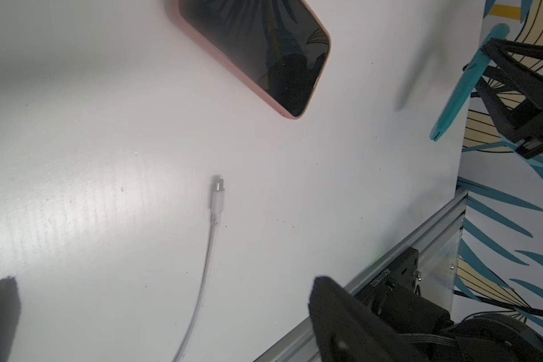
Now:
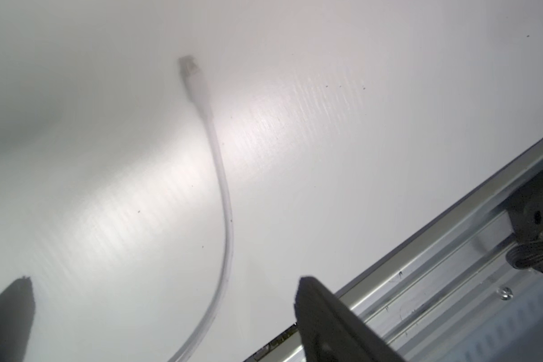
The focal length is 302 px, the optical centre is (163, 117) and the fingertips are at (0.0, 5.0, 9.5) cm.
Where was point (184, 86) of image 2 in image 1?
[210, 195]
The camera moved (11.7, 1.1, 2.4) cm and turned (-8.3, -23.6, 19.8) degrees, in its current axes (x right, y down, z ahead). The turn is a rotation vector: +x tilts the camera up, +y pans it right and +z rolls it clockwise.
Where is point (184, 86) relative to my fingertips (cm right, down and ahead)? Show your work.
Same point in image 1: (210, 195)
Lens distortion: small
Corrected for the turn = (210, 195) rotated by (8.3, 23.6, -19.8) degrees = (371, 113)
Parallax in x = 371 − 184 = 187 px
Pixels from centre = 371 − 163 = 208 px
Depth = (focal length × move right − pixels from centre × move ahead) / parallax = (302 × 11.7 − 208 × 2.4) / 187 = (3533.4 − 499.2) / 187 = 3034.2 / 187 = 16.2 cm
Right of the camera = (x − centre x) × depth / focal length = (184 − 163) × 16.2 / 302 = 1.1 cm
Down from the camera = (y − centre y) × depth / focal length = (86 − 117) × 16.2 / 302 = -1.7 cm
From the fingertips = (right, down, depth) − fingertips = (1.1, -1.7, 16.2) − (0.0, 5.0, 9.5) = (1.1, -6.7, 6.7) cm
Between the fingers? no
